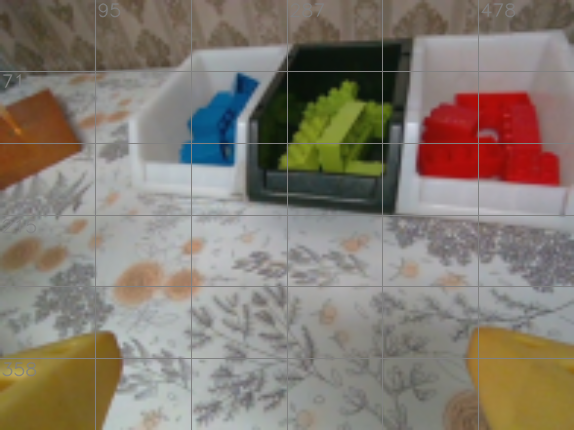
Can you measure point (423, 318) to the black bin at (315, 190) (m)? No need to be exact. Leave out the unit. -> 0.12
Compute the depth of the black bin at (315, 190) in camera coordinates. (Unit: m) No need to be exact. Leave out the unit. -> 0.28
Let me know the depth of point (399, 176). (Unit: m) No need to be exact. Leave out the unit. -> 0.25
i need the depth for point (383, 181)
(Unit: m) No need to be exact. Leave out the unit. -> 0.26
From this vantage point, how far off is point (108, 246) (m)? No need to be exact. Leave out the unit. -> 0.33
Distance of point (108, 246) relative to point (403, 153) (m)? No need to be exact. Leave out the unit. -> 0.27
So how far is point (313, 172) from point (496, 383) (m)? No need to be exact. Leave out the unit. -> 0.21
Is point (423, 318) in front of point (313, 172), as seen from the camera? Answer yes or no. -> yes
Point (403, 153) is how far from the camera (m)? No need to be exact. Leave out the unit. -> 0.25
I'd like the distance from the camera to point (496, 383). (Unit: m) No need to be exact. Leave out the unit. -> 0.08
